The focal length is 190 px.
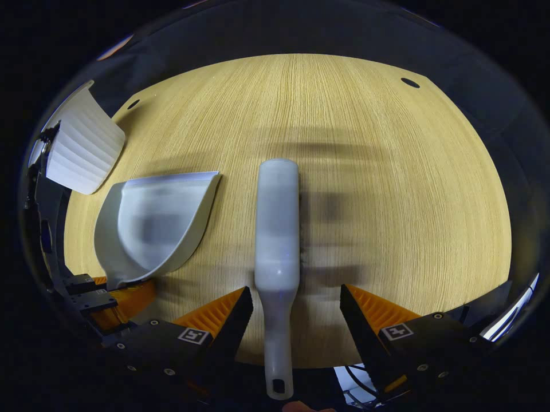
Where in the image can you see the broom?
(277, 223)

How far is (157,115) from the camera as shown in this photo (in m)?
0.28

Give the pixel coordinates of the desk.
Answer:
(392, 171)

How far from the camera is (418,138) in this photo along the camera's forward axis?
193 mm

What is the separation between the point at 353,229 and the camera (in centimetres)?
16.4

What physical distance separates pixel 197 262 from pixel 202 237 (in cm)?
3.1

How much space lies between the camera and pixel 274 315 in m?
0.12

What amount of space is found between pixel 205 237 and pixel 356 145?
0.21 metres

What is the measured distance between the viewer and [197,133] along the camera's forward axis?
0.23 m

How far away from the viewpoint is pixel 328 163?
7.50 inches

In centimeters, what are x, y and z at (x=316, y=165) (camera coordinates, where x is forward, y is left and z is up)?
(19.1, -4.5, 5.1)

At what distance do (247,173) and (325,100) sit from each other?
0.18 meters

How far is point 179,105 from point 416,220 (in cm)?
43.9

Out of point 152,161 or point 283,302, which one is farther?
point 152,161

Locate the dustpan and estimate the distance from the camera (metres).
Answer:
(157, 223), 0.197 metres

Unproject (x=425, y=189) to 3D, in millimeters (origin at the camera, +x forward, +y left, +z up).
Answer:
(167, -183, 25)

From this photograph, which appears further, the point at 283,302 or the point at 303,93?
the point at 303,93

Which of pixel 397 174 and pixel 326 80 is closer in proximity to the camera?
pixel 397 174

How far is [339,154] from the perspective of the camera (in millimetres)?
193

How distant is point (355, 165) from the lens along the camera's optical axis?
187 mm
